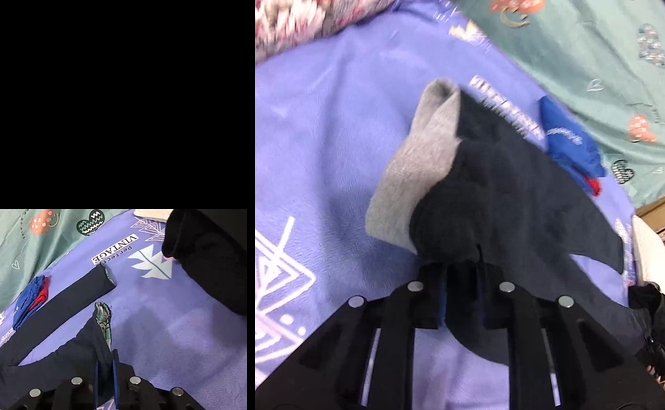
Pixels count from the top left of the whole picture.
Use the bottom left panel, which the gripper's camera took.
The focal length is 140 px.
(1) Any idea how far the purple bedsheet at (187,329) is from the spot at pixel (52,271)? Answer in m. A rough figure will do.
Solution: 0.55 m.
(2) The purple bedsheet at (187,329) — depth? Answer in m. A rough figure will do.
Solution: 0.18 m.
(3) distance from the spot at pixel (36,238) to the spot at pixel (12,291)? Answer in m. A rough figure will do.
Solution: 0.34 m.
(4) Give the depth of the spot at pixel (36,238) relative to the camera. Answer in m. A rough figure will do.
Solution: 0.47 m.
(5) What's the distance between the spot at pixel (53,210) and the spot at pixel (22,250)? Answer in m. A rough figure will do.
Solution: 0.23 m.
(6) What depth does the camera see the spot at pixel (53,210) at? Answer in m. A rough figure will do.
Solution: 0.43 m.
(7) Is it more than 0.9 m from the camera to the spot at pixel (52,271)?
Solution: No.
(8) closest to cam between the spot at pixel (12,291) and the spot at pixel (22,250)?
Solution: The spot at pixel (22,250).
